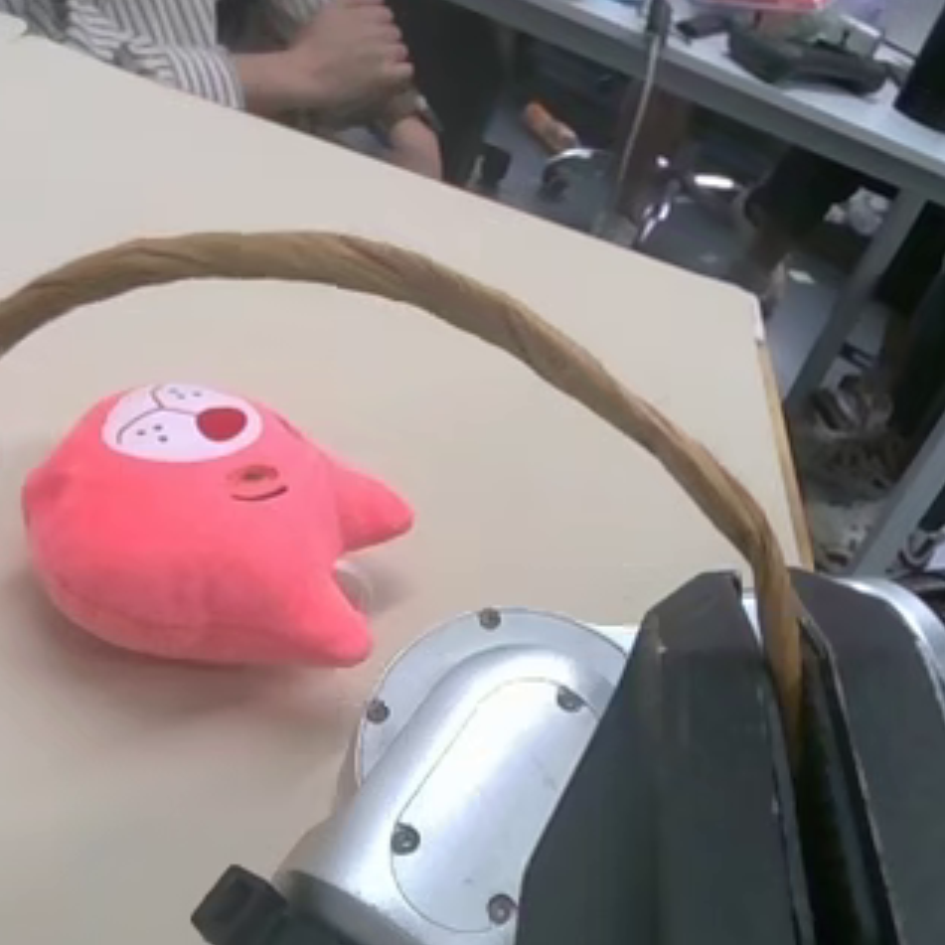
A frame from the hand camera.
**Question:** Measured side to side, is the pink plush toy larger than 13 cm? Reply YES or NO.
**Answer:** NO

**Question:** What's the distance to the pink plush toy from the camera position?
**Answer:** around 31.7 cm

